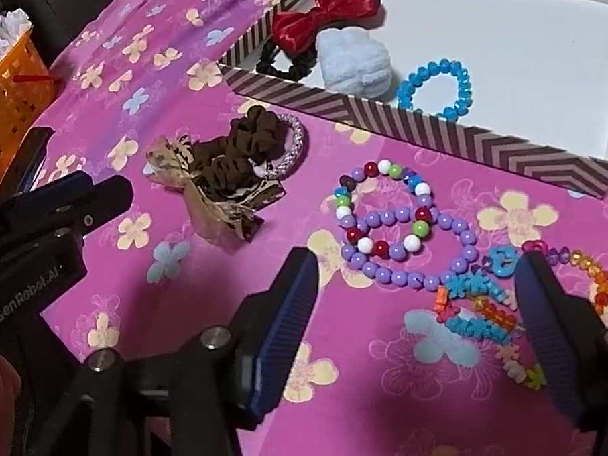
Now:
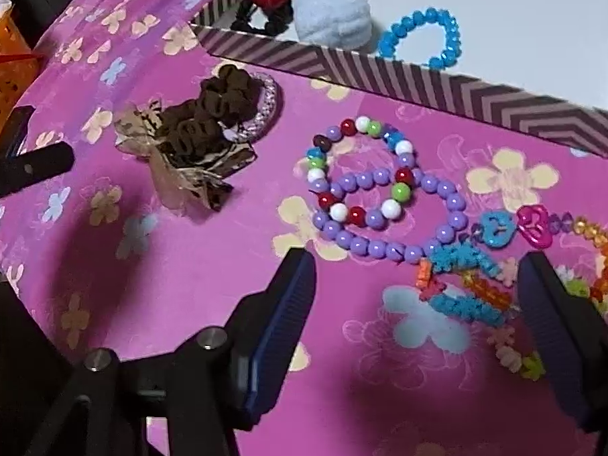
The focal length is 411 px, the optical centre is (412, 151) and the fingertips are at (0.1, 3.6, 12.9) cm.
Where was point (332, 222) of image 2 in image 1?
[358, 254]
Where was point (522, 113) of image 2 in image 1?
[527, 160]
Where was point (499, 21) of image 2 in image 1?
[506, 73]
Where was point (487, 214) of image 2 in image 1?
[495, 248]
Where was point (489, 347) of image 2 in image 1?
[497, 362]
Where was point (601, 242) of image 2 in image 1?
[594, 272]
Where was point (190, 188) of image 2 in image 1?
[226, 220]
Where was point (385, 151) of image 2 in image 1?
[405, 192]
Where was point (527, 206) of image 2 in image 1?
[530, 241]
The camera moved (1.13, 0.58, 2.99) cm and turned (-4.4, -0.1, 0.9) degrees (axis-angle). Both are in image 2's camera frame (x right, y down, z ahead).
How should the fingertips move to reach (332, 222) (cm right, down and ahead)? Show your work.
Match in image 1: (358, 254)
Lens distortion: small
Without the rotation = (358, 254) rotated by (4.4, 0.1, -0.9) degrees = (361, 222)
Disparity in x = 361 - 332 = 29 px
Pixels from centre = 361 - 412 = -51 px
Depth = (focal length * move right - pixels from centre * move ahead) / disparity = (411 * 1.13 - (-51) * 2.99) / 29 = (464.43 - (-152.49)) / 29 = 616.92 / 29 = 21.3 cm
Right of the camera = (x - centre x) * depth / focal length = (332 - 412) * 21.3 / 411 = -4.1 cm
Down from the camera = (y - centre y) * depth / focal length = (222 - 151) * 21.3 / 411 = 3.7 cm
Offset = (right, down, depth) - fingertips = (-4.1, 3.7, 21.3) - (0.1, 3.6, 12.9) = (-4.2, 0.1, 8.4) cm
If I closed now, would that point be between the fingertips? no
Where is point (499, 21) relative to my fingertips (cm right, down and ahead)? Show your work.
Match in image 1: (506, 73)
Lens distortion: too large to triangulate
Depth by eye ~ 27.5 cm
Right of the camera ~ 6.1 cm
Down from the camera ~ -9.2 cm
Offset = (right, down, depth) - fingertips = (6.1, -9.2, 27.5) - (0.1, 3.6, 12.9) = (6.0, -12.8, 14.6) cm
If I closed now, would that point be between the fingertips? no
